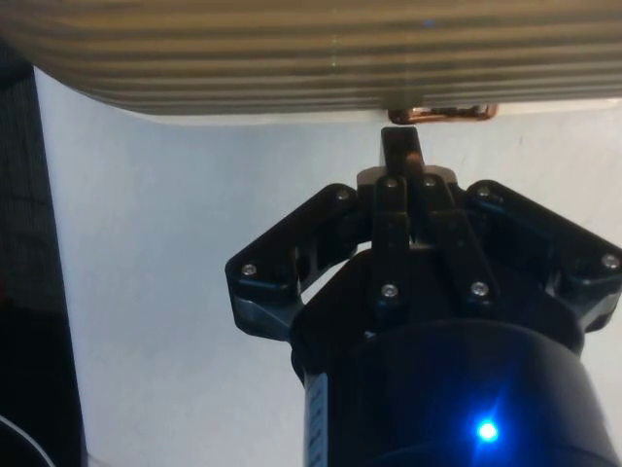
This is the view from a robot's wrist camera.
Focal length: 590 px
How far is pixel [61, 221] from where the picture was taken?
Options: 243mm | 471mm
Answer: 471mm
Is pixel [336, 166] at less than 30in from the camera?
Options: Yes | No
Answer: Yes
